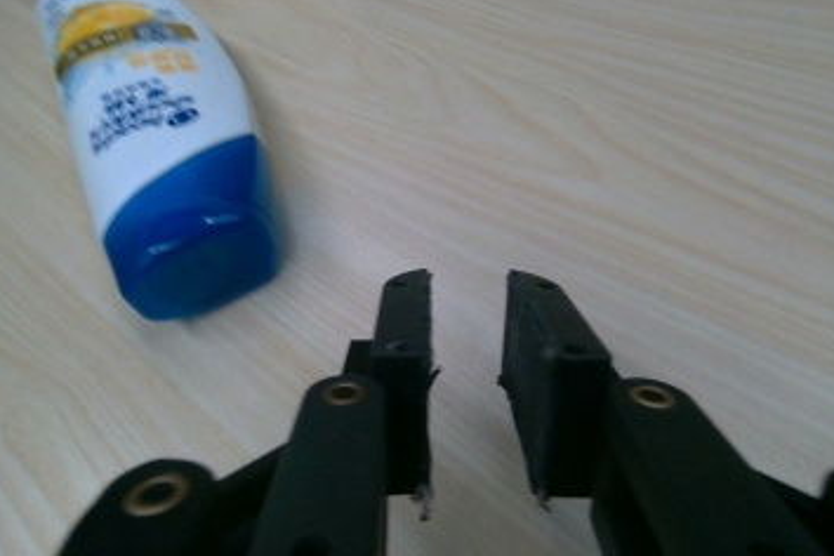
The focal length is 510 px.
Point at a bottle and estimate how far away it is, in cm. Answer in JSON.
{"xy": [159, 144], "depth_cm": 14.5}
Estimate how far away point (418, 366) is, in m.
0.074
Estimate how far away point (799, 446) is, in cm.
11.8
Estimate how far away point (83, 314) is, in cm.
16.0
